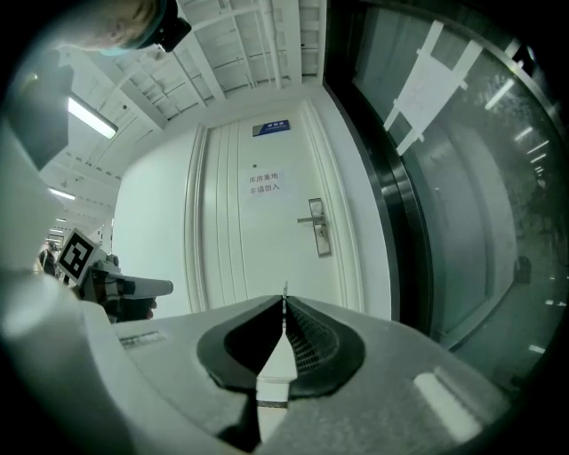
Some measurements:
For this image, is the point at 385,242 less than 40 cm away from the camera?
Options: Yes | No
Answer: No
Say the depth of the point at 302,196.
Options: 801 cm | 170 cm | 369 cm | 78 cm
Answer: 78 cm
How far into the scene is the point at 362,150, counting from the camera?
Options: 73 cm | 112 cm
Answer: 73 cm
So how far away from us is the point at 294,221 in this picture?
Options: 76 cm | 37 cm
Answer: 76 cm
